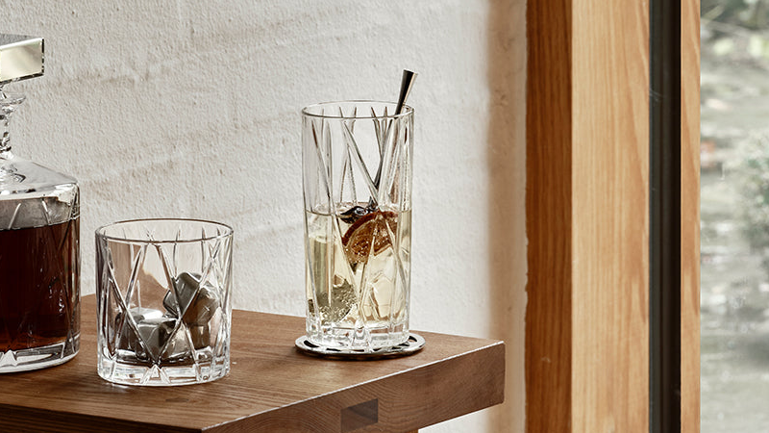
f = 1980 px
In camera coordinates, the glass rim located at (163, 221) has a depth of 124.2 centimetres.
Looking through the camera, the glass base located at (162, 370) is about 118.6 centimetres away.
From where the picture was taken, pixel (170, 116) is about 156.6 centimetres away.
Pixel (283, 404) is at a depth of 114.6 centimetres.
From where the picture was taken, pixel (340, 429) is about 118.5 centimetres away.
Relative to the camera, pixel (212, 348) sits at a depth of 119.5 centimetres.
